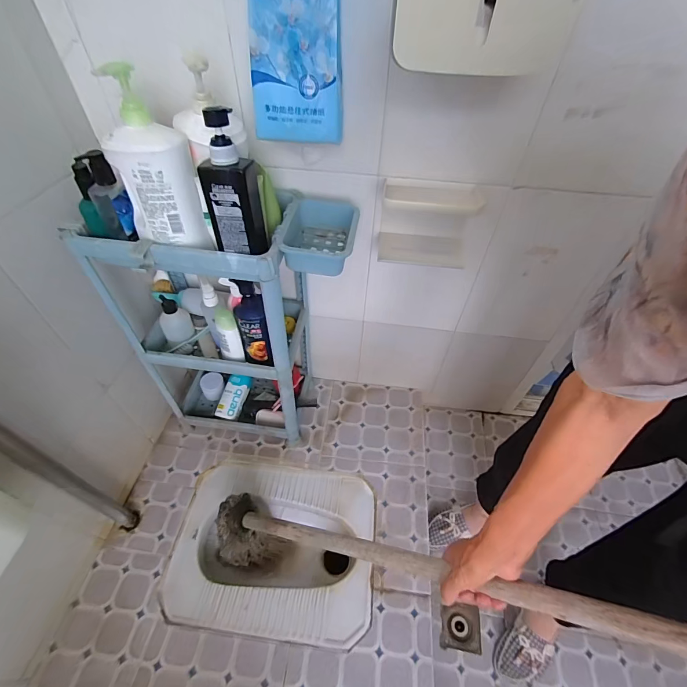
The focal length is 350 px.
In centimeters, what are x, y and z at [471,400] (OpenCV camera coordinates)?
(43.8, 19.6, 120.7)

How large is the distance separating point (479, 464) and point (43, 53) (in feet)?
4.599

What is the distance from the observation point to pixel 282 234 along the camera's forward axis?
23.60 inches

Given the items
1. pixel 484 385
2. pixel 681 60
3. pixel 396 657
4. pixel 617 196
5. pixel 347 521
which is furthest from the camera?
pixel 484 385

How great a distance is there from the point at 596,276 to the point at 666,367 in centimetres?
64.7

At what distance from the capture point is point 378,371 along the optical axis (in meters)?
1.154

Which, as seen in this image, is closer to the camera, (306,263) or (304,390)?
(306,263)

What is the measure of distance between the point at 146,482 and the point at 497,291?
1.060m

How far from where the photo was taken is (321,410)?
3.685 feet

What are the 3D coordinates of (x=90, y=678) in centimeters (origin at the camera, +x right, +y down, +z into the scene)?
(-51.8, 68.3, 72.0)

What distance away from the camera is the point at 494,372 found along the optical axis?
1076mm

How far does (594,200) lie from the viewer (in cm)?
66.5

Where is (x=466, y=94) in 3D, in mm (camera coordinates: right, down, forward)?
(205, -417, 591)

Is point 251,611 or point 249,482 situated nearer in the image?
point 251,611

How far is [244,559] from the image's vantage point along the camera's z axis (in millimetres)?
887

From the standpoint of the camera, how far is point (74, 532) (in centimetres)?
79.6

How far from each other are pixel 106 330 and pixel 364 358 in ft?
2.360

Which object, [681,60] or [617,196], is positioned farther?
[617,196]

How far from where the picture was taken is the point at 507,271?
31.97 inches

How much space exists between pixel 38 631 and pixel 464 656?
936 mm

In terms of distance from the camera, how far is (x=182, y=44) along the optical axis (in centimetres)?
61.1

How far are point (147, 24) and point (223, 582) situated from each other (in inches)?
44.81

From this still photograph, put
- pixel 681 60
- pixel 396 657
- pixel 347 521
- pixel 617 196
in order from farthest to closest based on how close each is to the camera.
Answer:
1. pixel 347 521
2. pixel 396 657
3. pixel 617 196
4. pixel 681 60
